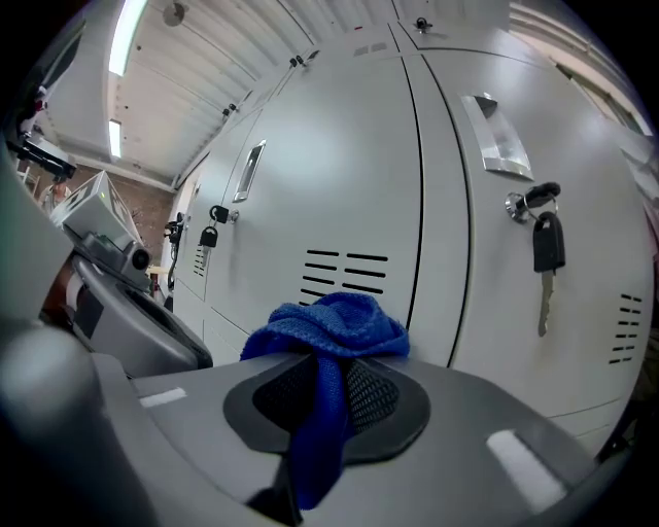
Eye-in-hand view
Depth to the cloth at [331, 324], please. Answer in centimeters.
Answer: around 9.3 centimeters
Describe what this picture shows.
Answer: A wide-angle view from a gripper with a blue cloth in front of a row of light grey metal lockers, some with keys hanging from their locks, in a room with bright ceiling lights.
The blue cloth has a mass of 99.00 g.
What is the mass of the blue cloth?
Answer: 99.00 g
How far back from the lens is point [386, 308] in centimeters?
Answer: around 11.4 centimeters
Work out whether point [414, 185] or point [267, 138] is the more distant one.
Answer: point [267, 138]
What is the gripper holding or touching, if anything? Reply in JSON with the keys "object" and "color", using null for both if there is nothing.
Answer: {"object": "cloth", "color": "blue"}
